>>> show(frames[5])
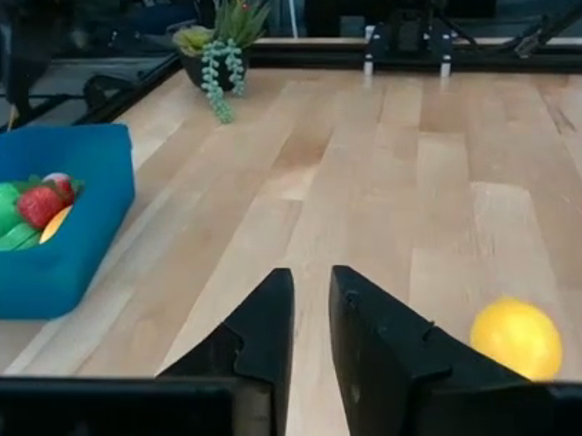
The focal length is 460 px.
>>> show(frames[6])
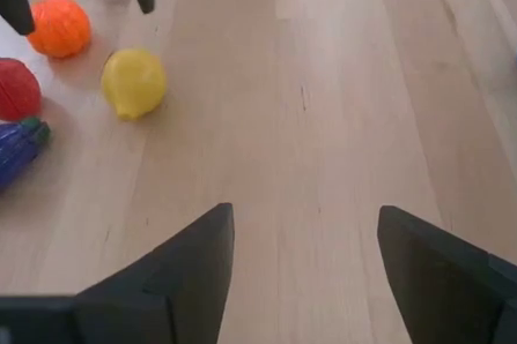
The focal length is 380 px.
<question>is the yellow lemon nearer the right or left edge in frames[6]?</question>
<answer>left</answer>
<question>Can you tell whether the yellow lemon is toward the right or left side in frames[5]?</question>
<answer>right</answer>
